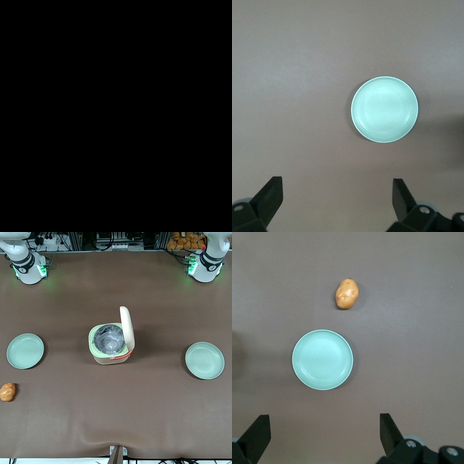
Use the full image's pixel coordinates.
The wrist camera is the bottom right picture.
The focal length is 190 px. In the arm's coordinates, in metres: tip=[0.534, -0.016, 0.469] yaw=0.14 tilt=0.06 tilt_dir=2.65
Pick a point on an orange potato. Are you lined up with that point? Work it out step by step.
Orange potato: at (347, 293)
Where the gripper would land: (343, 352)
Error right in the image ≈ 0.014 m
Error up in the image ≈ 0.179 m
Image right, in the arm's axes = (cos(yaw), sin(yaw)) = (cos(0.14), sin(0.14)) = (0.990, 0.140)
Image up, in the arm's axes = (-sin(yaw), cos(yaw)) = (-0.140, 0.990)
Move = error right * image right + error up * image up = 0.014 * (0.990, 0.140) + 0.179 * (-0.140, 0.990) = (-0.011, 0.179) m
Goal = tip + move = (0.534, -0.016) + (-0.011, 0.179) = (0.523, 0.163) m
Distance to move = sqrt((-0.011)^2 + 0.179^2) = 0.179 m
Lined up (within 0.02 m)? 0.179 >= 0.02, so no
